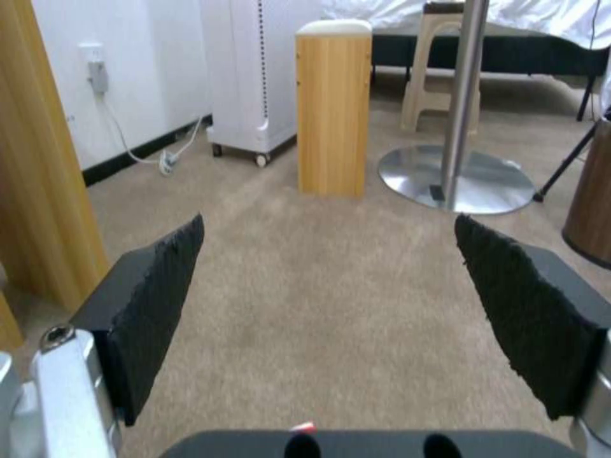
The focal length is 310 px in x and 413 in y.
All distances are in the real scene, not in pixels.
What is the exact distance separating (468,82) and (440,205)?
342 millimetres

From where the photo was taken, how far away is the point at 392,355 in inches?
23.12

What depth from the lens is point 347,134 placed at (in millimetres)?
1015

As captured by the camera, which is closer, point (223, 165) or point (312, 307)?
point (312, 307)

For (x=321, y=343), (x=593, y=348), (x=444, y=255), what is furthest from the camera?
(x=444, y=255)

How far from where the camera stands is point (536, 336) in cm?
8.5

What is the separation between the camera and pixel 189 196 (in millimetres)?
1125

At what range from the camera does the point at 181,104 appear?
1.609 metres

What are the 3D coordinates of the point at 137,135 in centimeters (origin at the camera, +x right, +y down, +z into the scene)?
(-76.8, -30.2, 140.2)

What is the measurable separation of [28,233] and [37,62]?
0.319 metres

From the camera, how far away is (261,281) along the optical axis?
0.759 metres

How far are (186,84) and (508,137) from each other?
1.686 m

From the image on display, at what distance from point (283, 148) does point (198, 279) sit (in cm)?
82.8

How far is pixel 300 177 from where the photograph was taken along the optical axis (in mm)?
1110

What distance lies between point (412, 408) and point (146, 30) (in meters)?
1.516

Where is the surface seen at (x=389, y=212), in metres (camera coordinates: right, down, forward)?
(0.272, -0.026, 0.998)

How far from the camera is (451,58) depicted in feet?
5.593

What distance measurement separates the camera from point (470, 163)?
4.146 ft

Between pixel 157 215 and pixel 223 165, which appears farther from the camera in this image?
pixel 223 165

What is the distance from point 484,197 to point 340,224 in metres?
0.503

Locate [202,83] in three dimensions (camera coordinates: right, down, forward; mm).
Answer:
(-581, -590, 1724)

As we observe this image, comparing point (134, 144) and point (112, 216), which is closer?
point (112, 216)

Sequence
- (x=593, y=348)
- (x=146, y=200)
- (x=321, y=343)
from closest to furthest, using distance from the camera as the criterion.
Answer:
(x=593, y=348)
(x=321, y=343)
(x=146, y=200)
